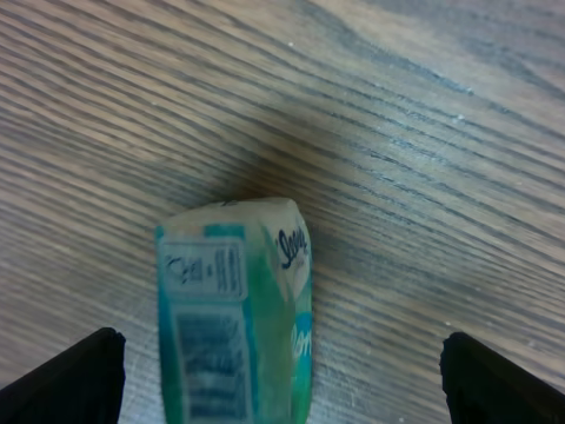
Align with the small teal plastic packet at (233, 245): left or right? Left, judging by the image.
